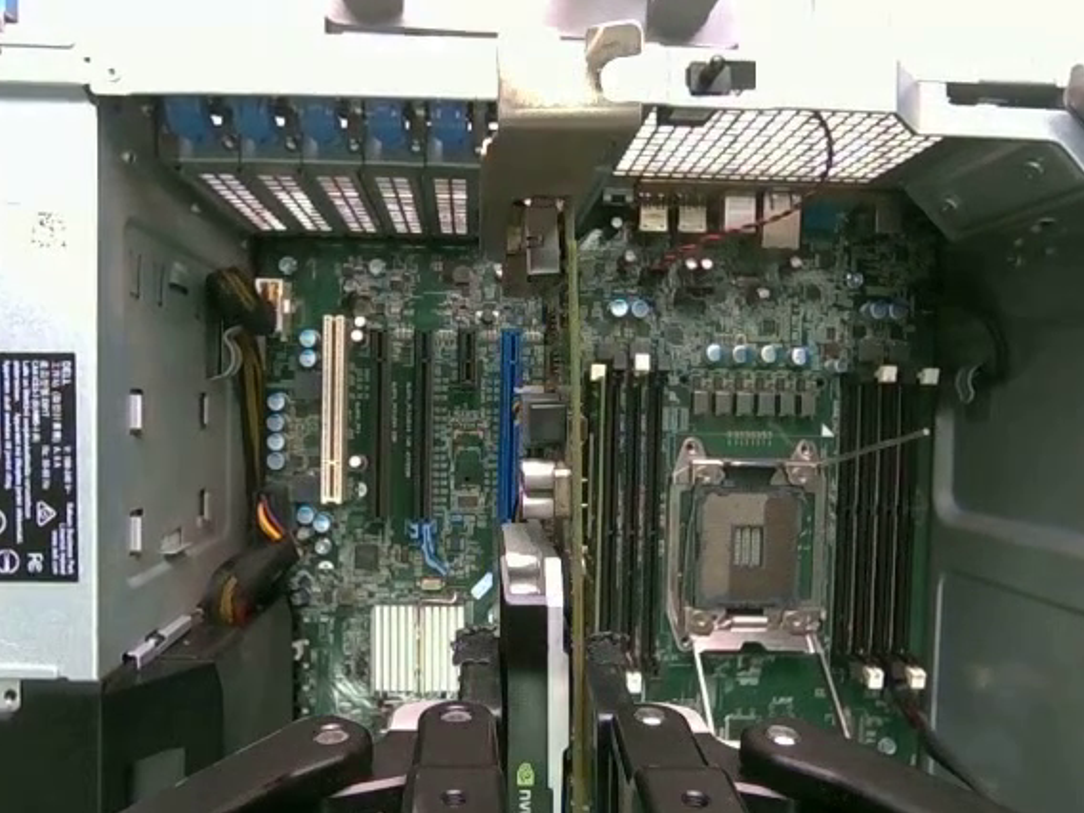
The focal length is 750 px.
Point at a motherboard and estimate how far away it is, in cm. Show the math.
Pixel: (766, 361)
Opposite edges: (268, 481), (926, 481)
Apparent span = 926 − 268 = 658 px
Real span ≈ 31.7 cm
Distance from the camera = focal length × real span ÷ apparent span = 750 × 31.7 ÷ 658 = 36.1 cm
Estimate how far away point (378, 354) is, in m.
0.35
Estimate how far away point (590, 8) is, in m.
0.37
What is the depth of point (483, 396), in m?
0.36
